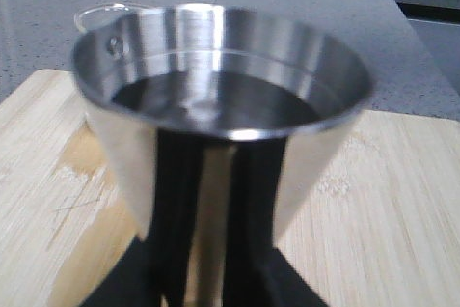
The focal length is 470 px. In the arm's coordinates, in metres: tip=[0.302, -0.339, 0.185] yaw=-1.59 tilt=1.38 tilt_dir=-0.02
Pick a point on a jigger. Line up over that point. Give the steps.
Jigger: pixel (220, 107)
Spot straight below the gripper: (201, 259)
Offset right in the picture ≈ 0.003 m
Offset up in the picture ≈ 0.005 m
Picture right, in the arm's axes = (cos(yaw), sin(yaw)) = (cos(-1.59), sin(-1.59)) = (-0.019, -1.000)
Picture up, in the arm's axes = (-sin(yaw), cos(yaw)) = (1.000, -0.019)
Move = offset right * picture right + offset up * picture up = 0.003 * (-0.019, -1.000) + 0.005 * (1.000, -0.019) = (0.005, -0.003) m
Target = tip + move = (0.302, -0.339) + (0.005, -0.003) = (0.307, -0.342) m
Length of the move = sqrt(0.005^2 + (-0.003)^2) = 0.006 m
Lined up before the move (within 0.02 m)? 0.006 < 0.02, so yes
